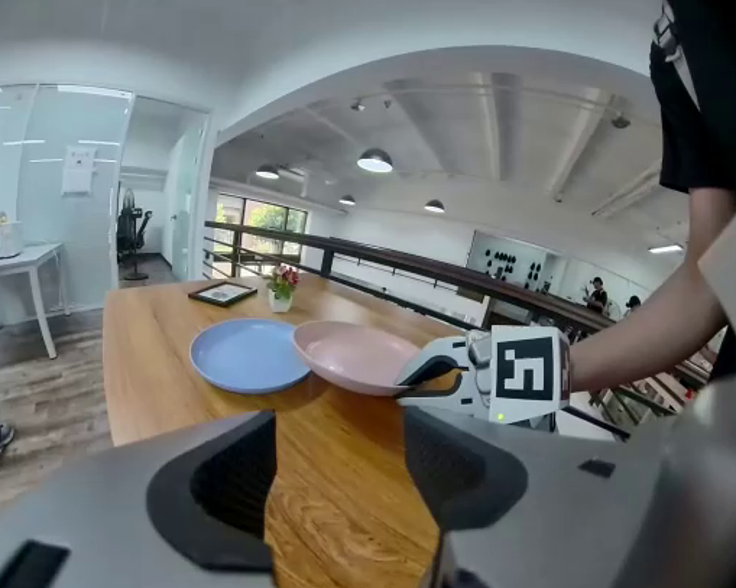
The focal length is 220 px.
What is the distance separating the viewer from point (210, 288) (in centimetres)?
64.2

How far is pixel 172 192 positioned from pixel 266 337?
4241mm

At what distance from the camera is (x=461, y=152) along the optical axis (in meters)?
4.282

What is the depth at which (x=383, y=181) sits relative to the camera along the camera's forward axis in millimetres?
6183

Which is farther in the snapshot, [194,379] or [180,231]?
[180,231]

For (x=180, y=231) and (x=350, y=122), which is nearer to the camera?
(x=180, y=231)

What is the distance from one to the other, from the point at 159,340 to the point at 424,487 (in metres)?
0.525

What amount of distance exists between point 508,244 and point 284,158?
6.573 m

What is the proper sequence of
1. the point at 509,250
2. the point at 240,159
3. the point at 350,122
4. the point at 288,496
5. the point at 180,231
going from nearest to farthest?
the point at 288,496 < the point at 180,231 < the point at 350,122 < the point at 240,159 < the point at 509,250

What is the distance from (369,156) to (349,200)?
382.9 centimetres

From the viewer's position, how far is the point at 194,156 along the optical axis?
194.5 cm

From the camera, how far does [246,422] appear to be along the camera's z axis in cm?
8.2

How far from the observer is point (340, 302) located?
0.850 m

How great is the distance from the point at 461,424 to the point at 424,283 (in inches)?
240.17

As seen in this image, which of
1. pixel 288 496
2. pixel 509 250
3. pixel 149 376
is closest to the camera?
pixel 288 496

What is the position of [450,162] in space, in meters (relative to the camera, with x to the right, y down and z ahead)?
(2.024, -3.149, 4.767)

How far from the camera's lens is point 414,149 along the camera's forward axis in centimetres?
442.9

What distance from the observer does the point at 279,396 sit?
12.41 inches

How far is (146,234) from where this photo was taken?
118.99 inches

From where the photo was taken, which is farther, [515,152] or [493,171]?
[493,171]

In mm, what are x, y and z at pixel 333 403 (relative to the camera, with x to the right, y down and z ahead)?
(-55, 183, 333)

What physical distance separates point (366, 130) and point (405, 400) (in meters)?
5.046

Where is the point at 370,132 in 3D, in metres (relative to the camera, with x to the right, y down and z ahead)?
(0.135, -3.322, 3.956)
